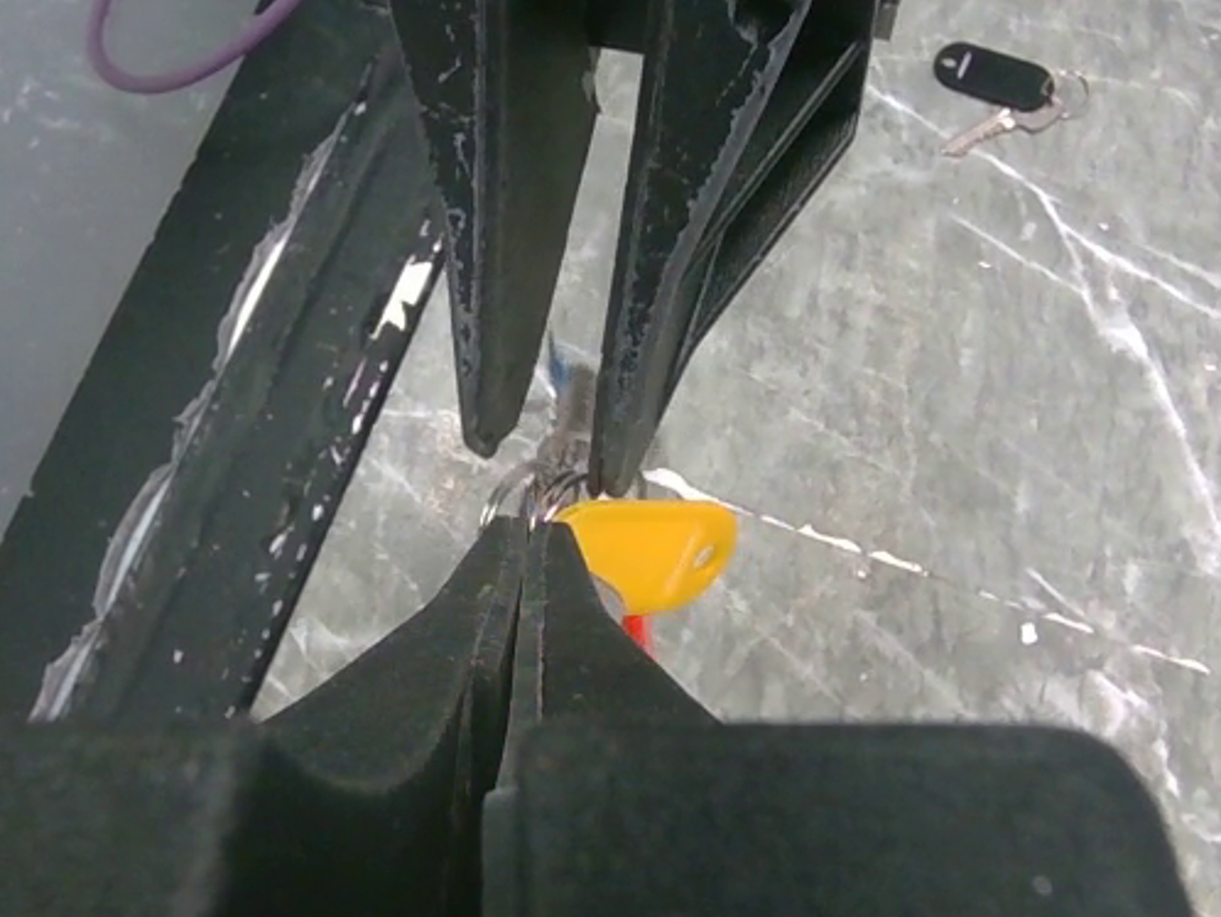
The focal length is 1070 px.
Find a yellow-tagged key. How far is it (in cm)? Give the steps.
Pixel: (653, 543)
Endpoints: (646, 501), (646, 611)
Size in the image = 611 − 501 = 110 px
Real size ≈ 1.8 cm
Distance = focal length × real size ÷ size in the image = 1070 × 1.8 ÷ 110 = 17.5 cm
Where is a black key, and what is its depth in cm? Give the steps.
Pixel: (986, 74)
Endpoints: (935, 59), (1052, 95)
Size in the image = √((1052 − 935)² + (95 − 59)²) = 122 px
Real size ≈ 5.0 cm
Distance = focal length × real size ÷ size in the image = 1070 × 5.0 ÷ 122 = 43.9 cm
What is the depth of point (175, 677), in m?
0.40
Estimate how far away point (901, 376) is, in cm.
40.9
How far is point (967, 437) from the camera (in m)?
0.40
